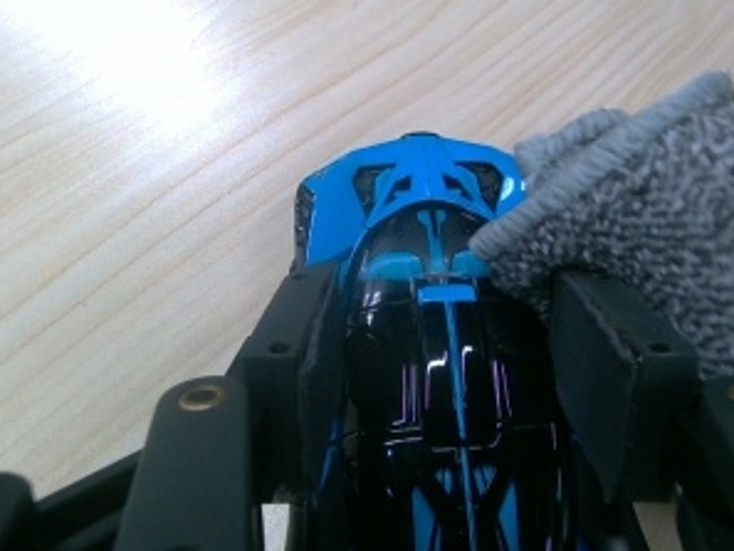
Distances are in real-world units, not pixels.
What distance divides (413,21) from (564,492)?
0.18 meters

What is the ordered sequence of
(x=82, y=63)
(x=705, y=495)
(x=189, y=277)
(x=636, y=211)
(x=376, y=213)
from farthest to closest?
(x=82, y=63) → (x=189, y=277) → (x=376, y=213) → (x=636, y=211) → (x=705, y=495)

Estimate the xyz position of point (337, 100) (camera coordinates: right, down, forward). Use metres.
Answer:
(-0.010, -0.059, 0.181)

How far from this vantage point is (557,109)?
0.581ft

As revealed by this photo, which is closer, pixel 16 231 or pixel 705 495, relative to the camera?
pixel 705 495

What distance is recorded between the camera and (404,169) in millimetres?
122

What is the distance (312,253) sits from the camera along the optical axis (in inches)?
4.27

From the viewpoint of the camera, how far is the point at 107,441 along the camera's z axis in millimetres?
128

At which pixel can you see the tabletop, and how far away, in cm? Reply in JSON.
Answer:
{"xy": [95, 161], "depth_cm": 17.1}

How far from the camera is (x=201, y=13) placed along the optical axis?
0.676ft

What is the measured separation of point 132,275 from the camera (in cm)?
15.0

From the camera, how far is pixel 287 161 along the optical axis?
0.17m

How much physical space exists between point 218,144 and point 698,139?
136mm

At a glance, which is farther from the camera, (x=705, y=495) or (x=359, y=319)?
(x=359, y=319)

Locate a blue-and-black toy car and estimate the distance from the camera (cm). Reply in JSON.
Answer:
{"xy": [428, 282], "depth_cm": 9.5}

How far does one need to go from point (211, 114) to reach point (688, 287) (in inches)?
5.94

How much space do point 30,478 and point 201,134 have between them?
0.11 m

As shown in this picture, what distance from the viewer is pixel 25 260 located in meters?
0.15

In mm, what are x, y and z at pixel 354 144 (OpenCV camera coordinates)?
(-4, -42, 171)
